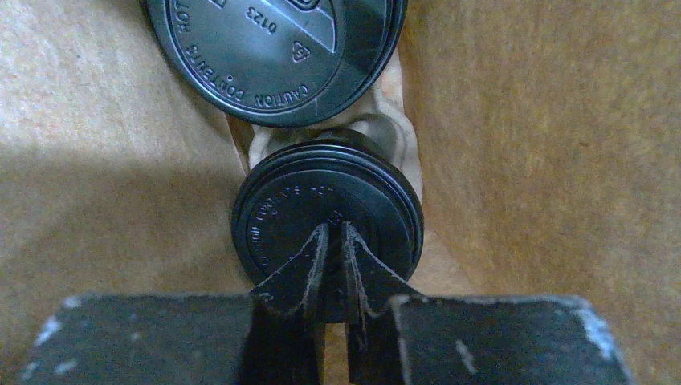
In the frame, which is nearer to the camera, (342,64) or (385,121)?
(342,64)

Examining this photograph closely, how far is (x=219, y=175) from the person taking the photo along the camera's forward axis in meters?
0.172

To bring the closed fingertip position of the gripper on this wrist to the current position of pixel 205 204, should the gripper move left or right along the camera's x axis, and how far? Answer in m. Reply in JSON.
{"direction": "left", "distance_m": 0.059}

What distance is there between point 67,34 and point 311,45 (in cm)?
7.5

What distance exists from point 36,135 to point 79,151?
0.038 ft

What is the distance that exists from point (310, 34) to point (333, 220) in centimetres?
7.4

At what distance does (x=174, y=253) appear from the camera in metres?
0.133

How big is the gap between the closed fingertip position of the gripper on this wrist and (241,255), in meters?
0.047

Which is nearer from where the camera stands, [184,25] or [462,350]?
[462,350]

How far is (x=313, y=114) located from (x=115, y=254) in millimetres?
86

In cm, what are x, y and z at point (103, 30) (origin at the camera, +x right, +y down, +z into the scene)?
(-7.8, -5.4, 11.4)

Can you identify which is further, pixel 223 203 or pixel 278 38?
pixel 223 203

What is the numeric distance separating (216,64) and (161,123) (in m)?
0.032

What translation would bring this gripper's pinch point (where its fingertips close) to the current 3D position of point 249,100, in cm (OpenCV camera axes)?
(-3.5, -5.5, -0.8)

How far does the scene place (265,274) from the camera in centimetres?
16.4

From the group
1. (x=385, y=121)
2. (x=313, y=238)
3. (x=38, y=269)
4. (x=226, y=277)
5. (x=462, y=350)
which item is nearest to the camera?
(x=462, y=350)

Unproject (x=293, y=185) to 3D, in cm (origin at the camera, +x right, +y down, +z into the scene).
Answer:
(-1.9, -0.3, 14.4)

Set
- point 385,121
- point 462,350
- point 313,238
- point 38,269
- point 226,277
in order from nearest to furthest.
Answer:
point 462,350 → point 38,269 → point 313,238 → point 226,277 → point 385,121

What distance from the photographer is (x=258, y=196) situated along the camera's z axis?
0.484 feet

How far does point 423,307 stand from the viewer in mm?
34

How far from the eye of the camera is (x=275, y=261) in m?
0.160

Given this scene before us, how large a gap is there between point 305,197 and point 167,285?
0.062 meters

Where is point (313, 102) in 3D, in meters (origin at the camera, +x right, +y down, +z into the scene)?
(-0.010, -0.037, 0.139)

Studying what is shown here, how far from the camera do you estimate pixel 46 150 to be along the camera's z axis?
9.2cm

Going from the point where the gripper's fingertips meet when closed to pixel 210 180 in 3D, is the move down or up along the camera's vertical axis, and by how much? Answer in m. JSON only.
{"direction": "up", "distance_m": 0.023}

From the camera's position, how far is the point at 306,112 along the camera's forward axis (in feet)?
0.467

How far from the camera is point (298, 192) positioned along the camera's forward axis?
0.145 m
